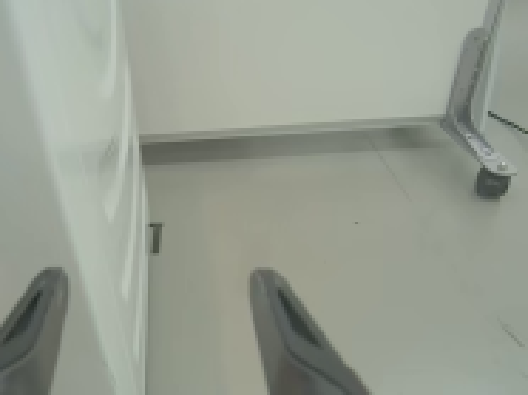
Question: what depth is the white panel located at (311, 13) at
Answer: 84.0 cm.

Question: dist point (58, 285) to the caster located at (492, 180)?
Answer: 87.5 cm.

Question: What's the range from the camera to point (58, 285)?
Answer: 9.6 cm.

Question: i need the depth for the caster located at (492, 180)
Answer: 87.2 cm.

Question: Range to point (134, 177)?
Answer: 62.3 cm.

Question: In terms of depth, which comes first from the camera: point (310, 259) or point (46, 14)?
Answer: Point (46, 14).

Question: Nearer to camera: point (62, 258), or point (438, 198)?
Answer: Point (62, 258).

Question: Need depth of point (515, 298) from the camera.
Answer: 68.6 cm.

